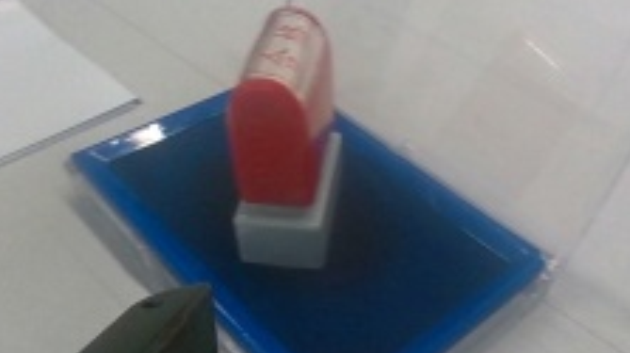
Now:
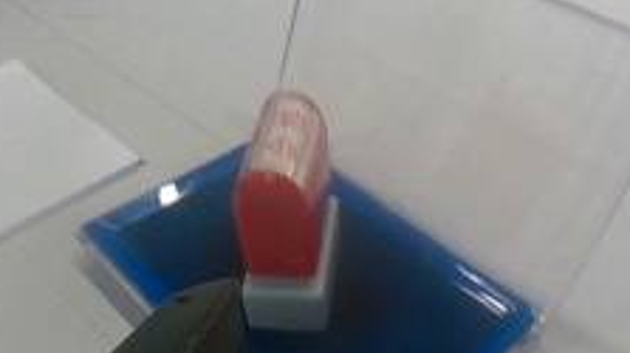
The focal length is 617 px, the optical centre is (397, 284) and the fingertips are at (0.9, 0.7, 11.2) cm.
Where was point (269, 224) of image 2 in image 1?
[266, 144]
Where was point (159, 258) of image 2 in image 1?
[150, 191]
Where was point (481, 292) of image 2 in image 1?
[488, 238]
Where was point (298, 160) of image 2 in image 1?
[299, 74]
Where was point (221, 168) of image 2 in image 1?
[220, 104]
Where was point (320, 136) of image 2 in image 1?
[324, 57]
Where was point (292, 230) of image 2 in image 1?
[291, 152]
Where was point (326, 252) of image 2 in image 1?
[326, 186]
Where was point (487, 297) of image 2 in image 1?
[493, 244]
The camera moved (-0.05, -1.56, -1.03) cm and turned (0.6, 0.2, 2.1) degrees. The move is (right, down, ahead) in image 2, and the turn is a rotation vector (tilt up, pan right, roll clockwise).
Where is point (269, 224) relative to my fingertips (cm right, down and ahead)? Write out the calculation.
In image 1: (266, 144)
Lens distortion: small
Without the rotation = (266, 144) rotated by (-0.6, -0.2, -2.1) degrees = (259, 156)
Shift in y = 156 - 224 = -68 px
Pixels from centre = 156 - 284 = -128 px
Depth = (focal length · move down - pixels from centre · move ahead) / shift = (617 · (-1.56) - (-128) · (-1.03)) / (-68) = (-962.52 - 131.84) / (-68) = -1094.36 / (-68) = 16.1 cm
Right of the camera = (x - centre x) · depth / focal length = (269 - 397) · 16.1 / 617 = -3.3 cm
Down from the camera = (y - centre y) · depth / focal length = (224 - 284) · 16.1 / 617 = -1.6 cm
From the fingertips = (right, down, depth) - fingertips = (-3.3, -1.6, 16.1) - (0.9, 0.7, 11.2) = (-4.2, -2.3, 4.9) cm
Is that point where the fingertips would close? no
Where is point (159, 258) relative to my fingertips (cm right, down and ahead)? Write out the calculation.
In image 1: (150, 191)
Lens distortion: small
Without the rotation = (150, 191) rotated by (-0.6, -0.2, -2.1) degrees = (145, 207)
Shift in y = 207 - 258 = -51 px
Pixels from centre = 207 - 284 = -77 px
Depth = (focal length · move down - pixels from centre · move ahead) / shift = (617 · (-1.56) - (-77) · (-1.03)) / (-51) = (-962.52 - 79.31) / (-51) = -1041.83 / (-51) = 20.4 cm
Right of the camera = (x - centre x) · depth / focal length = (159 - 397) · 20.4 / 617 = -7.9 cm
Down from the camera = (y - centre y) · depth / focal length = (258 - 284) · 20.4 / 617 = -0.9 cm
From the fingertips = (right, down, depth) - fingertips = (-7.9, -0.9, 20.4) - (0.9, 0.7, 11.2) = (-8.8, -1.6, 9.2) cm
Is that point where the fingertips would close? no
